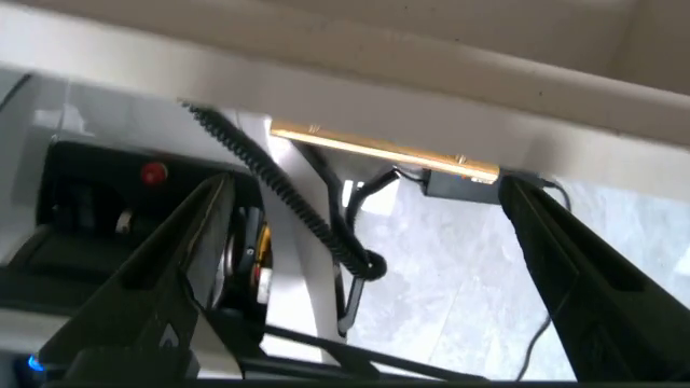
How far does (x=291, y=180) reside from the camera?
0.416m

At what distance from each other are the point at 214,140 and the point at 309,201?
5.11 inches

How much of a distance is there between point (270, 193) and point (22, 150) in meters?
0.285

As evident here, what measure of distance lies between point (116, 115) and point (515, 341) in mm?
1022

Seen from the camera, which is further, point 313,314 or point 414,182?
point 414,182

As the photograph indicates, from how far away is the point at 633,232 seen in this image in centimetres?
84.1

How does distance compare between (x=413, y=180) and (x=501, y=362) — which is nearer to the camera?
(x=413, y=180)

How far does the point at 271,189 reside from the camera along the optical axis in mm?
411

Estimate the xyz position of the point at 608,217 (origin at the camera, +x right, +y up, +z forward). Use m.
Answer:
(0.616, -0.057, 0.815)

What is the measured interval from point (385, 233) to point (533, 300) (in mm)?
428

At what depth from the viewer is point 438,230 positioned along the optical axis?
769 millimetres

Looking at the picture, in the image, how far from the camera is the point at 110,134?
15.72 inches

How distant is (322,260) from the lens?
480mm

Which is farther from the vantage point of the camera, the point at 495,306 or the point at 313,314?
the point at 495,306

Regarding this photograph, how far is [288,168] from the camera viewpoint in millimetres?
410

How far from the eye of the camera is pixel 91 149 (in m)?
0.405

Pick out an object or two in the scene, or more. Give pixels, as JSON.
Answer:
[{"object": "gold handle", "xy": [383, 151]}]

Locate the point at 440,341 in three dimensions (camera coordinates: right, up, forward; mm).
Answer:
(256, -395, 934)
